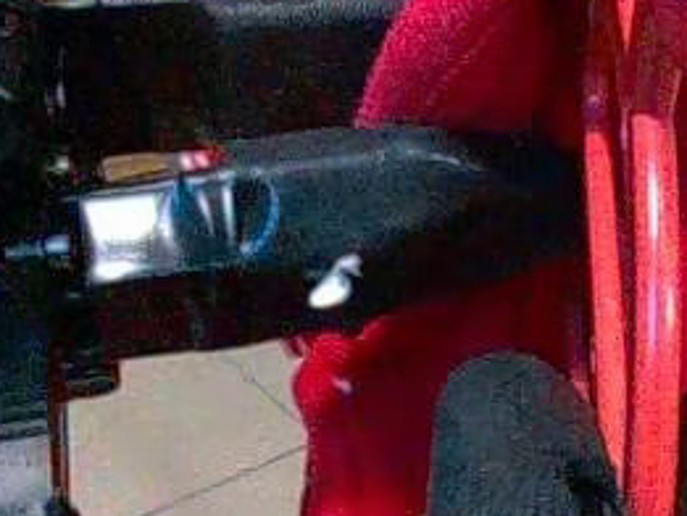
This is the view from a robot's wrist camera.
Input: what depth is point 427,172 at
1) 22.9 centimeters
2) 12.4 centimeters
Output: 2) 12.4 centimeters
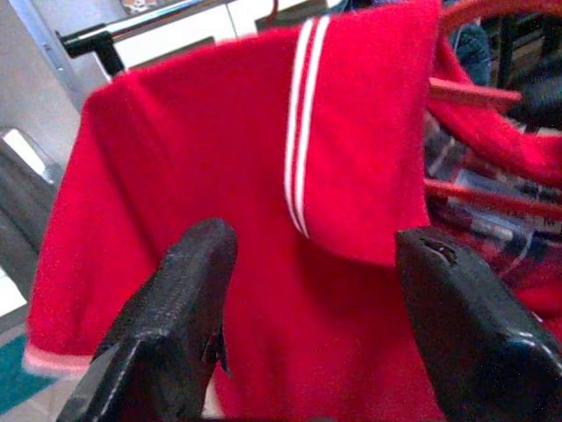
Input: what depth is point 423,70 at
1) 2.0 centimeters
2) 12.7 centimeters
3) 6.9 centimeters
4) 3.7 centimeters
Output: 2) 12.7 centimeters
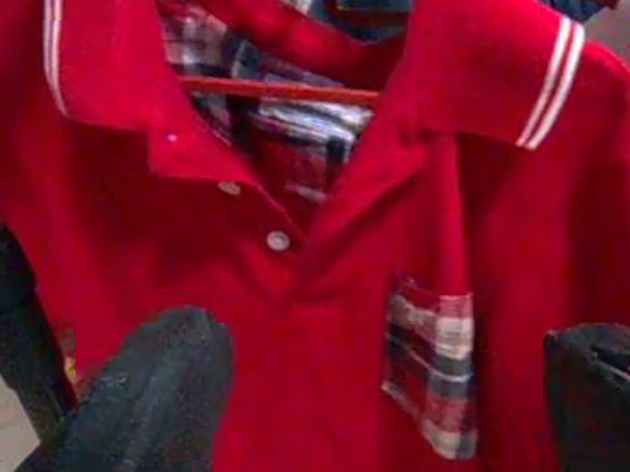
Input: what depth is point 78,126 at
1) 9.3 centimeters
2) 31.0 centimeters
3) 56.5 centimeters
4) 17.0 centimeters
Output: 2) 31.0 centimeters
